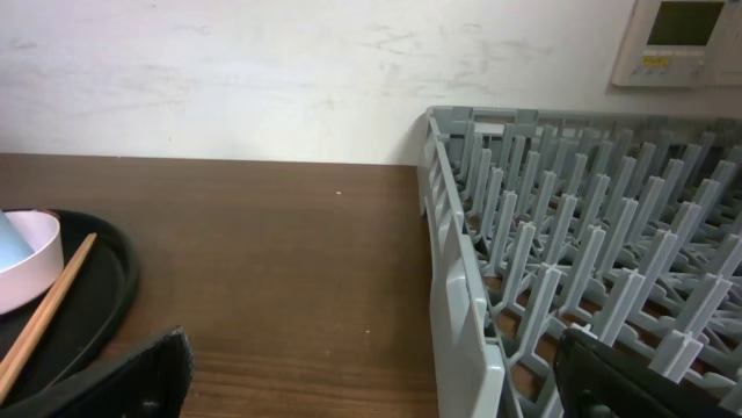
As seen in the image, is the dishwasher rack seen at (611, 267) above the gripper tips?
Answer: Yes
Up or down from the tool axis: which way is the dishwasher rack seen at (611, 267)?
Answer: Down
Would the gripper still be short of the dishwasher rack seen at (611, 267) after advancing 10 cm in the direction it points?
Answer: Yes
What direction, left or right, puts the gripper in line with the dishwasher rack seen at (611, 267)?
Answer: Right
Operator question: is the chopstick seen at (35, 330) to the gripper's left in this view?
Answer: Yes
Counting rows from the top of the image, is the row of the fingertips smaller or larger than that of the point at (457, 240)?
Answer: Larger
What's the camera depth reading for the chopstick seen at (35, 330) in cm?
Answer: Around 29.0 cm
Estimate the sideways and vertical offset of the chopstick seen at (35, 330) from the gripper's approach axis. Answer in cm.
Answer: Left by 25.9 cm, down by 13.6 cm
